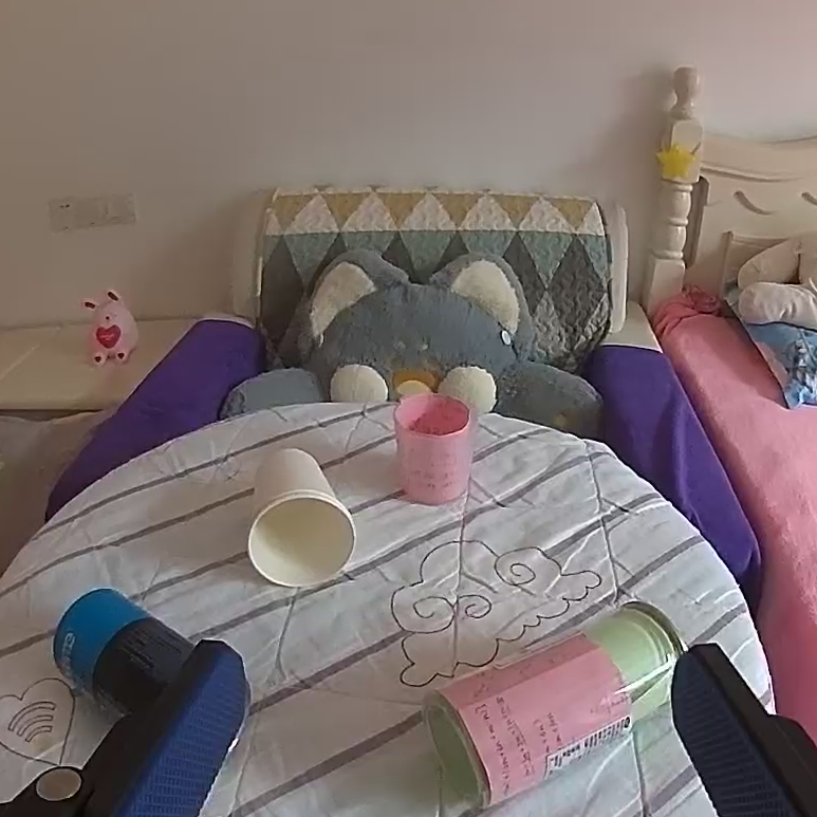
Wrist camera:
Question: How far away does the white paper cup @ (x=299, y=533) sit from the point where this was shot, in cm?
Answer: About 44.0 cm.

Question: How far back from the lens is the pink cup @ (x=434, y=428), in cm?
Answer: About 52.6 cm.

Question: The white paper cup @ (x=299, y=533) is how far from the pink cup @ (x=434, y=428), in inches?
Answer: About 5.8 in.

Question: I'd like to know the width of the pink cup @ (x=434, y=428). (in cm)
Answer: About 5.8 cm.

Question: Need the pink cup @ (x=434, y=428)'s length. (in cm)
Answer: About 8.9 cm.

